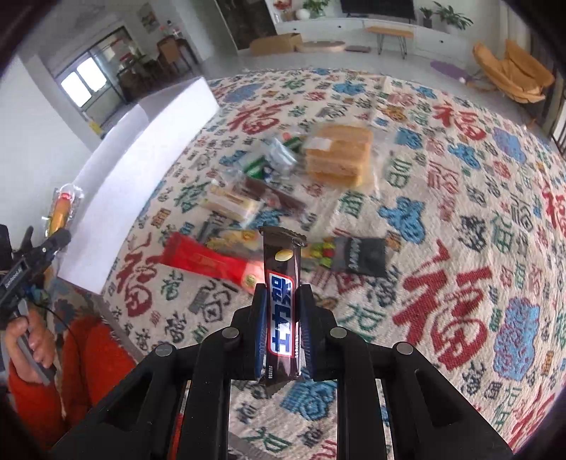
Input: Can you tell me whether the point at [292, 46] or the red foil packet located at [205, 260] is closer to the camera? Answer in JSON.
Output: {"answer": "red foil packet located at [205, 260]"}
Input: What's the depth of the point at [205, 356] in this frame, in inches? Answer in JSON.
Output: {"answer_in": 2.4}
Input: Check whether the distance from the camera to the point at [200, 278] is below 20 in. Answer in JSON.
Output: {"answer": true}
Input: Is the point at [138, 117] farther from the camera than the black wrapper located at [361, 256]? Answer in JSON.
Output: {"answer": true}
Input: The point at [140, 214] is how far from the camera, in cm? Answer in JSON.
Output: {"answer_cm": 34.8}
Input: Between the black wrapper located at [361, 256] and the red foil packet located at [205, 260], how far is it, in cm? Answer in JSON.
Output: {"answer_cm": 15.6}
